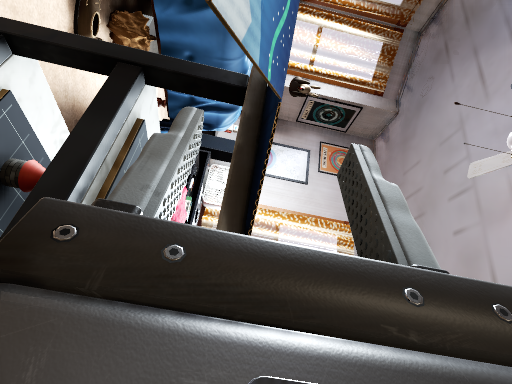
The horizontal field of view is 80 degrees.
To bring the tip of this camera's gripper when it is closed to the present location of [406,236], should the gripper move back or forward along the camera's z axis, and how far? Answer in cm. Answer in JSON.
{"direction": "back", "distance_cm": 5.2}

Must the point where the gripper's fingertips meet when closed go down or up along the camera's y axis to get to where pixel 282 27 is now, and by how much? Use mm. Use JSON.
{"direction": "up", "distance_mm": 76}

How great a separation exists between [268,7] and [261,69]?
0.029 m

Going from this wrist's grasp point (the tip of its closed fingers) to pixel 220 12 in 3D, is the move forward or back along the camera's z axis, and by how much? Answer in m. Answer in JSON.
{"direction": "back", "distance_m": 0.043}

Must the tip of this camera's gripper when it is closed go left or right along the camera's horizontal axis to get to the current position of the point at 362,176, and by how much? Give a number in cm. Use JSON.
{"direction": "right", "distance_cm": 3.5}

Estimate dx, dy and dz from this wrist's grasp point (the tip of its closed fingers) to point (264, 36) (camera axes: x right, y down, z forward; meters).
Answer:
(-0.005, -0.056, 0.006)

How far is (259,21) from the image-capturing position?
0.477 feet

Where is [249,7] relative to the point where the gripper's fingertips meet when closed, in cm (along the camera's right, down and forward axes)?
(-1.2, -5.5, -2.0)

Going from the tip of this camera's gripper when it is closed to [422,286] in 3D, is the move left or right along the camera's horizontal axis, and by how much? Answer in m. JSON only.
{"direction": "right", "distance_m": 0.027}

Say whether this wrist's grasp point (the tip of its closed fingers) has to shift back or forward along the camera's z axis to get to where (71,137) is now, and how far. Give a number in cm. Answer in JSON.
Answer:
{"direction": "forward", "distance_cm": 13.9}

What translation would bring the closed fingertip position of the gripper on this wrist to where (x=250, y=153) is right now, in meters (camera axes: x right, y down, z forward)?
(-0.015, -0.015, 0.155)

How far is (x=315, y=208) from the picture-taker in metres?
3.891

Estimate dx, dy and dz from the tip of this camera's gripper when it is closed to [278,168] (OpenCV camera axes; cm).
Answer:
(28.9, -28.8, 389.5)

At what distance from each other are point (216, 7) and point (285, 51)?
0.107 meters

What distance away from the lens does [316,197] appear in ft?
12.999

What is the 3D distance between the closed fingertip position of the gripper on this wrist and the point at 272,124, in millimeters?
81

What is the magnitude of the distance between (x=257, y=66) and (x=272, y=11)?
0.032m

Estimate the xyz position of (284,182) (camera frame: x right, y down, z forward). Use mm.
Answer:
(371, -124, 3981)

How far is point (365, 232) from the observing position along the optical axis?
4.45 inches

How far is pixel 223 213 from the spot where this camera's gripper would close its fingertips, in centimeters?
12.5
